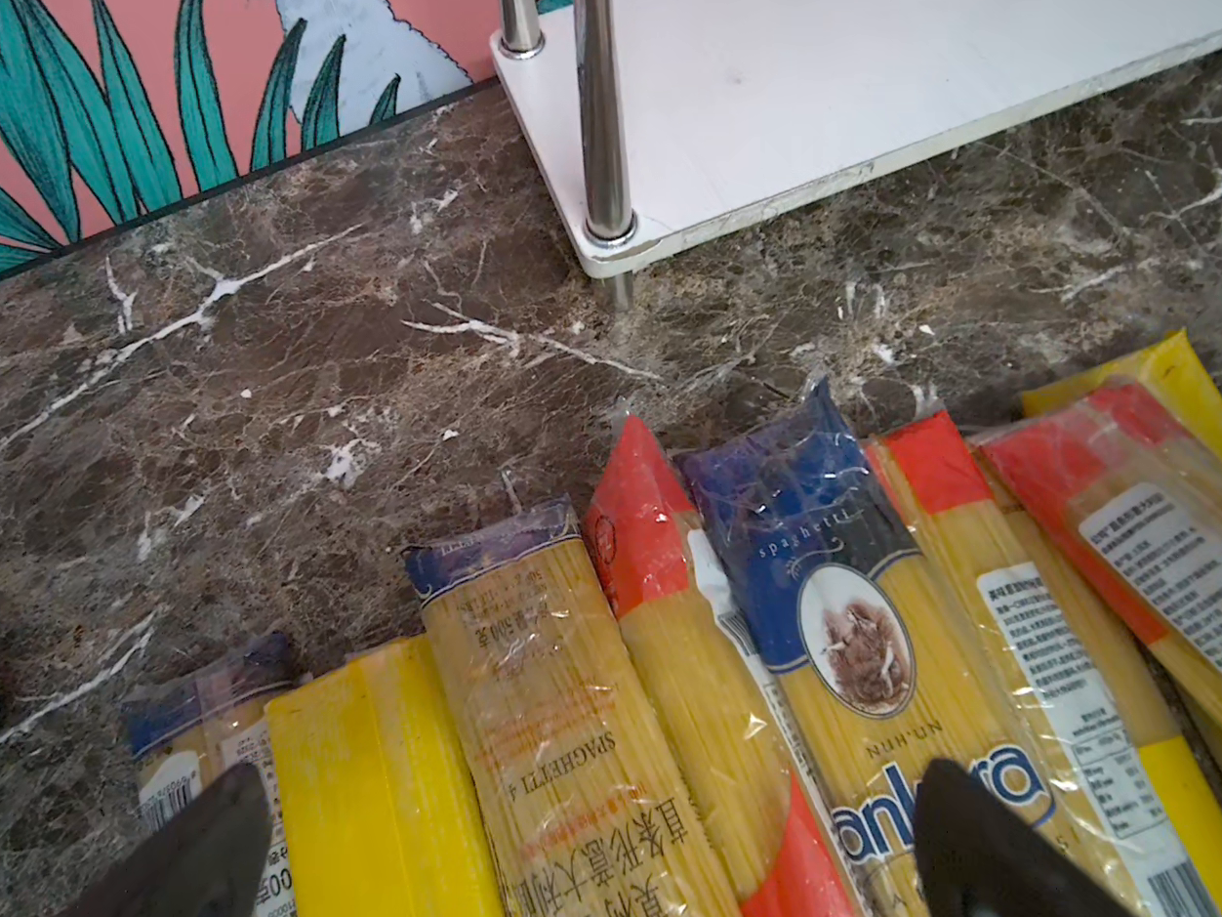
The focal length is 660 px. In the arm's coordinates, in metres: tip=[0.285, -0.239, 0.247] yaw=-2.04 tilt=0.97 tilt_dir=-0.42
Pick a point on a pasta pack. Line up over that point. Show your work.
Pasta pack: at (614, 882)
Where the gripper would land: (612, 805)
Offset right in the image ≈ 0.001 m
Offset up in the image ≈ -0.023 m
Image right, in the arm's axes = (cos(yaw), sin(yaw)) = (cos(-2.04), sin(-2.04)) = (-0.452, -0.892)
Image up, in the arm's axes = (-sin(yaw), cos(yaw)) = (0.892, -0.452)
Move = offset right * image right + offset up * image up = 0.001 * (-0.452, -0.892) + (-0.023) * (0.892, -0.452) = (-0.021, 0.010) m
Goal = tip + move = (0.285, -0.239) + (-0.021, 0.010) = (0.264, -0.229) m
Length of the move = sqrt((-0.021)^2 + 0.010^2) = 0.023 m
Lined up to begin with (within 0.02 m)? 0.023 >= 0.02, so no
